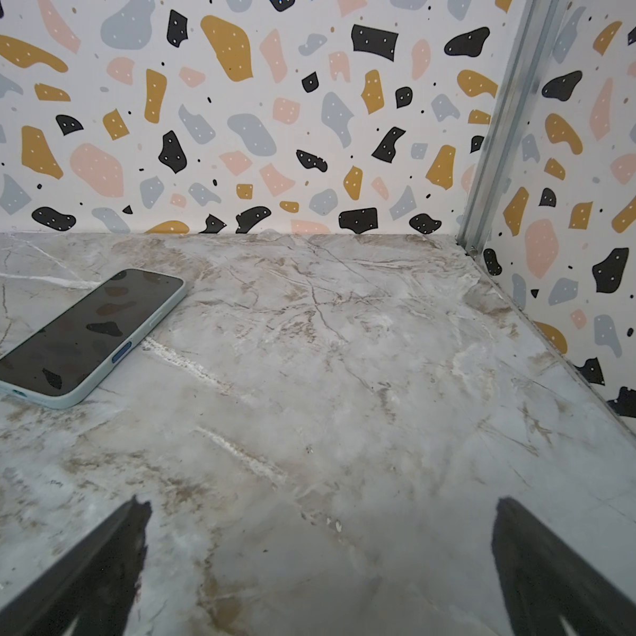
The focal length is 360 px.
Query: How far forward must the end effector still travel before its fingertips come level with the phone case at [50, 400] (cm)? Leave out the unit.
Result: 12.5
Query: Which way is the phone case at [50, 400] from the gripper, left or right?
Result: left
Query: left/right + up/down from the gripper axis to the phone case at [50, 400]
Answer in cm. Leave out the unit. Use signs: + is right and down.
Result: [-17.4, 6.5]
